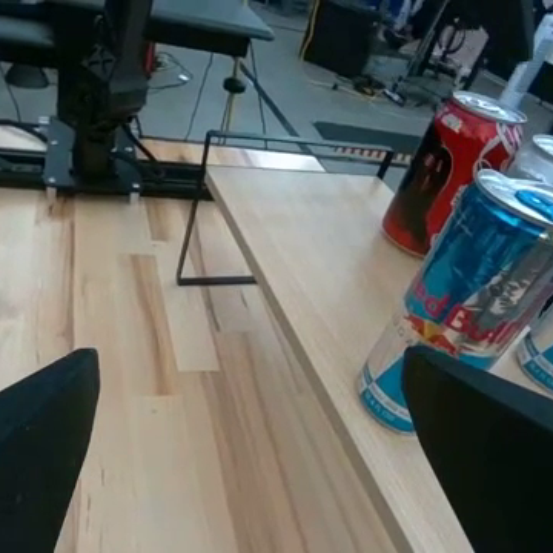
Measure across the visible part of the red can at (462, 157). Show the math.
True size ≈ 12.6 cm
Endpoints: (415, 253), (492, 99)
Apparent size = √((492 − 415)² + (253 − 99)²) = 172 px
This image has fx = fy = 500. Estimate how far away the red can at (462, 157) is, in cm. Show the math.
Depth = focal length × true size ÷ apparent size = 500 × 12.6 ÷ 172 = 36.6 cm
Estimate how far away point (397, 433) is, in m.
0.27
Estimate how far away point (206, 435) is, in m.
0.41
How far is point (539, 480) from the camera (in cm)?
6.9
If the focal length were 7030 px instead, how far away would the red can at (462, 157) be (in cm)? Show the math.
Depth = focal length × true size ÷ apparent size = 7030 × 12.6 ÷ 172 = 515.0 cm
